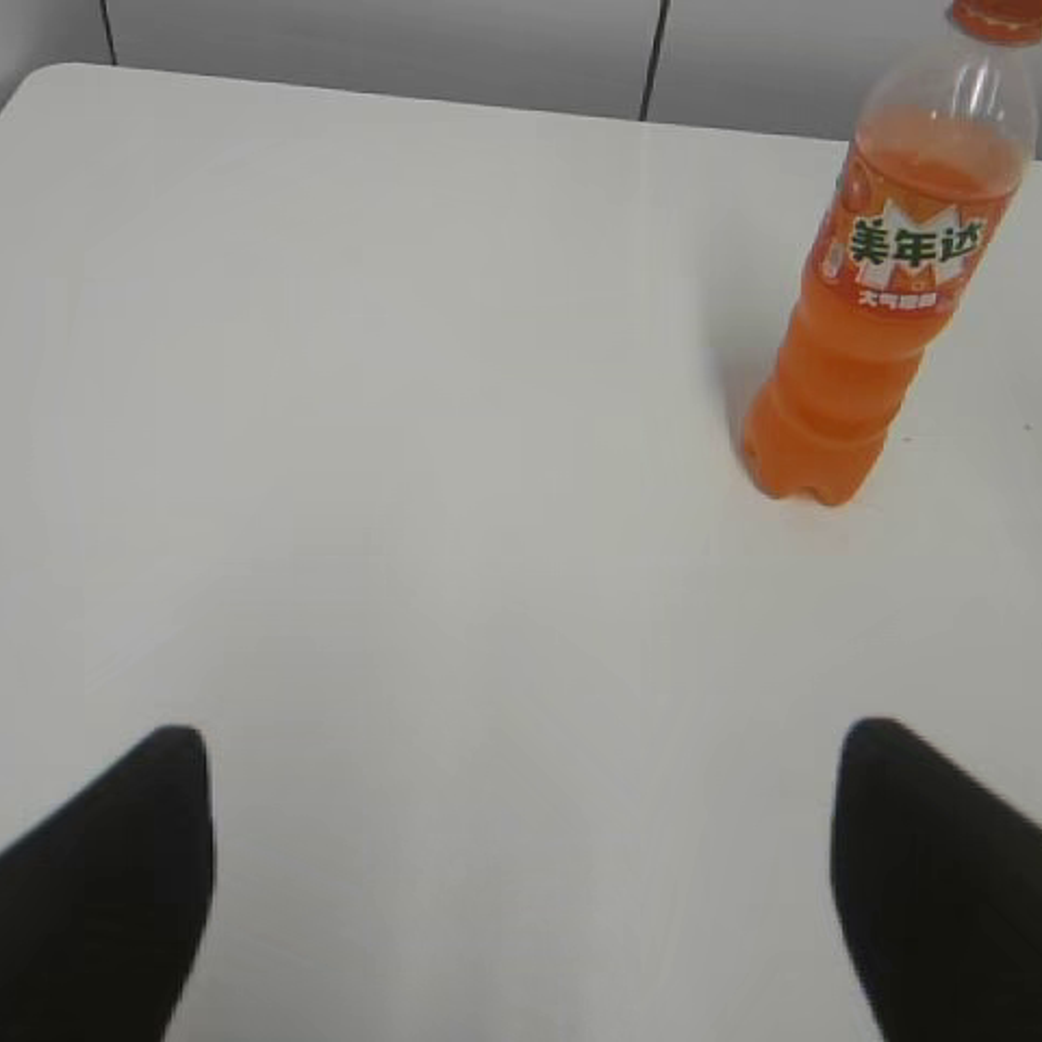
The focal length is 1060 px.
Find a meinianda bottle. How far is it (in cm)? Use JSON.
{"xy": [893, 285], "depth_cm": 40.0}
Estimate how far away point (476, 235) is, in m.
0.601
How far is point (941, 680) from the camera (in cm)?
42.0
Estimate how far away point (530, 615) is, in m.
0.423
